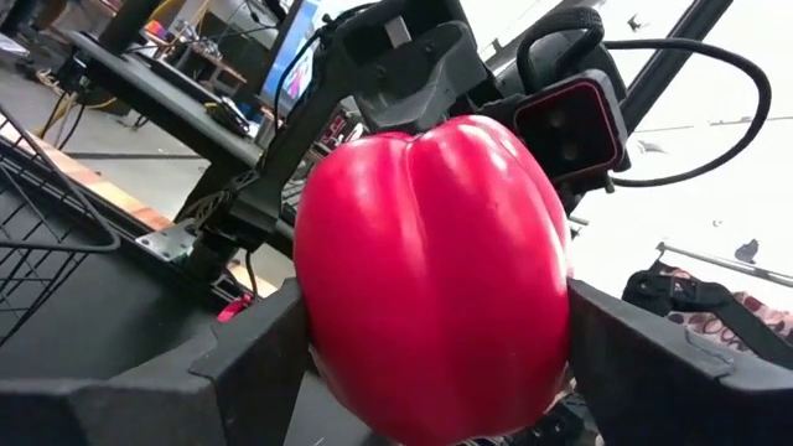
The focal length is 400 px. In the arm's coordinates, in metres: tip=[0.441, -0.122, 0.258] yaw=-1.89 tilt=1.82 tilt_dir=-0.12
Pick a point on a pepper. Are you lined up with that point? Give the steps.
Pepper: pixel (433, 268)
Going straight down, the gripper lands: below the picture
Error right in the picture ~ -0.009 m
Error up in the picture ~ -0.022 m (measured in the arm's xy plane; from this camera angle, the point appears above the landing spot)
Picture right, in the arm's axes = (cos(yaw), sin(yaw)) = (cos(-1.89), sin(-1.89)) = (-0.314, -0.949)
Picture up, in the arm's axes = (-sin(yaw), cos(yaw)) = (0.949, -0.314)
Move = error right * picture right + error up * picture up = -0.009 * (-0.314, -0.949) + (-0.022) * (0.949, -0.314) = (-0.018, 0.015) m
Target = tip + move = (0.441, -0.122) + (-0.018, 0.015) = (0.423, -0.107) m
Length of the move = sqrt((-0.018)**2 + 0.015**2) = 0.023 m
Lined up (within 0.02 m)? 0.023 >= 0.02, so no
